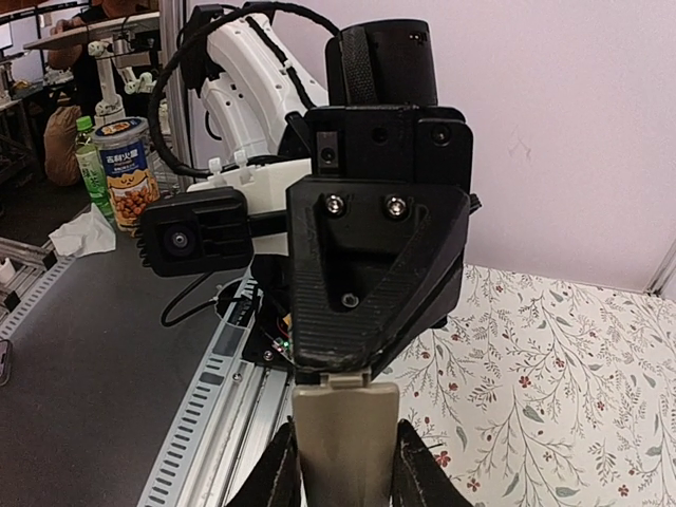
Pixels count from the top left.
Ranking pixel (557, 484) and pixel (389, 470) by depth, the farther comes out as pixel (557, 484).
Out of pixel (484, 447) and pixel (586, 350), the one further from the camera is pixel (586, 350).
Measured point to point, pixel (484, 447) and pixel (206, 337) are 368 mm apart.
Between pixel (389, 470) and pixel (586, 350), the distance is 532 mm.
